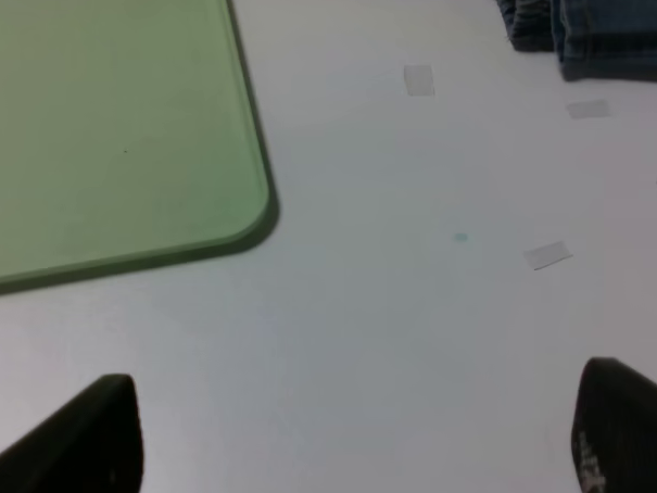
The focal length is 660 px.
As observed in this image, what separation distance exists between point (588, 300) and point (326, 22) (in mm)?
267

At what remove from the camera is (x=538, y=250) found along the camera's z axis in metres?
0.39

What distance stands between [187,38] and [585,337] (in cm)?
32.6

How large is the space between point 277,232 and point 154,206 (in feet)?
0.25

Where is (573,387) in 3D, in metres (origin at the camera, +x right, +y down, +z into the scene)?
(0.128, 0.073, 0.347)

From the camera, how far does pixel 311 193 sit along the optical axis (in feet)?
1.33

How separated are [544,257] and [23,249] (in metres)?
0.30

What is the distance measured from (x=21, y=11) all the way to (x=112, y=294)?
0.24 m

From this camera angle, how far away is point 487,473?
12.72 inches

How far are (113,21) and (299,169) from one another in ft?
0.60

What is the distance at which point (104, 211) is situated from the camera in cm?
39.0

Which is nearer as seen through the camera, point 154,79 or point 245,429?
point 245,429

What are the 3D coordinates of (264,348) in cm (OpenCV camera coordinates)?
(-3.4, 5.4, 35.2)

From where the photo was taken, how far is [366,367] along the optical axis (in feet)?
1.14

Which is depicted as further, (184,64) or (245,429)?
(184,64)

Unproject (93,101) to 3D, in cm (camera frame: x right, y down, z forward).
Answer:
(-15.3, -9.5, 43.3)

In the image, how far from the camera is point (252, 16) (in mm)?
487

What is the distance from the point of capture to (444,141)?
0.43m

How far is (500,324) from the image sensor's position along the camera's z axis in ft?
1.20

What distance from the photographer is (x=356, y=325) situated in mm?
361
